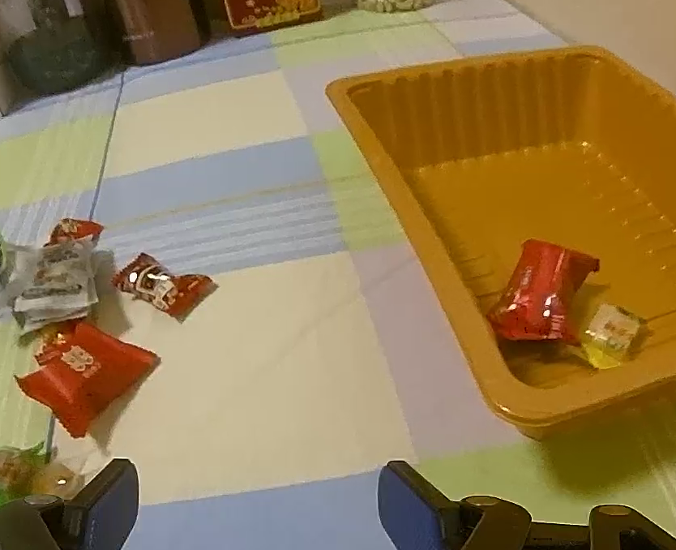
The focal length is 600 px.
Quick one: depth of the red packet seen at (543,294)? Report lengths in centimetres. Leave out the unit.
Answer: 27.0
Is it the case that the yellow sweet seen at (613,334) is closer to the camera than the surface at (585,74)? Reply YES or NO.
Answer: YES
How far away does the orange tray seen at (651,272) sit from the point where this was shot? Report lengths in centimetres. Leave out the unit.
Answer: 31.3
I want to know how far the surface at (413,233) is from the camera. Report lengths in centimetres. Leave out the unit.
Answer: 25.7
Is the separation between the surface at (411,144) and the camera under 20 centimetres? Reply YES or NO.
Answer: NO
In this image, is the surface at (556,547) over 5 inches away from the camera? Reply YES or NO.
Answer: NO
